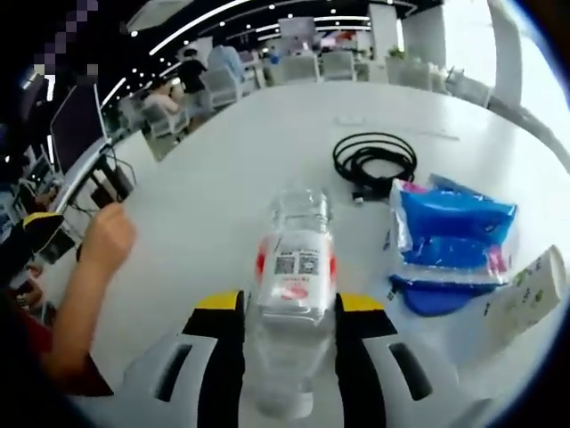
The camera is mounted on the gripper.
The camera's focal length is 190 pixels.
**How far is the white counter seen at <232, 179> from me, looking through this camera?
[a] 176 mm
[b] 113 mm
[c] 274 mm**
c

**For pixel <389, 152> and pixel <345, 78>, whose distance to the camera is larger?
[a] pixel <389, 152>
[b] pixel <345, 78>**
b

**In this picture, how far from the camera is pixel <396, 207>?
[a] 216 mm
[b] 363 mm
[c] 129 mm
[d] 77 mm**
c

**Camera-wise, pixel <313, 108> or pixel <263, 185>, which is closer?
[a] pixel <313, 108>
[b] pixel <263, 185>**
b

